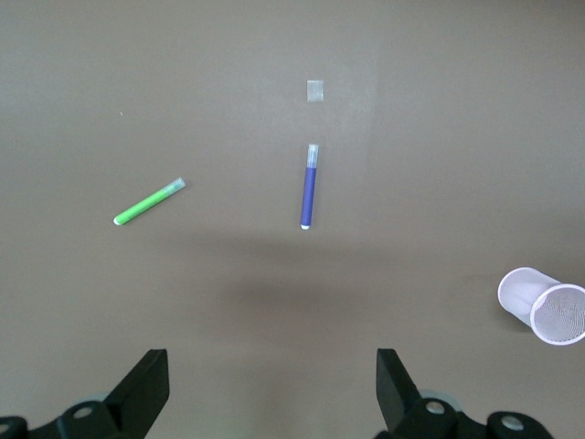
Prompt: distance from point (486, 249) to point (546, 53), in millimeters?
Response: roughly 301 mm

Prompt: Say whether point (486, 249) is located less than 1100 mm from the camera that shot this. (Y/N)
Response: Y

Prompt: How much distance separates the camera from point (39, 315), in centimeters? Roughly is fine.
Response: About 61 cm from the camera.

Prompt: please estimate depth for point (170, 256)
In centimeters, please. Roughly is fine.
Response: Point (170, 256) sits about 59 cm away.

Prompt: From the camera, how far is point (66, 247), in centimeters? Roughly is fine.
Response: Approximately 59 cm.

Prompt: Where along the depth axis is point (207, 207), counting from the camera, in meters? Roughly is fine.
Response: Looks like 0.57 m.

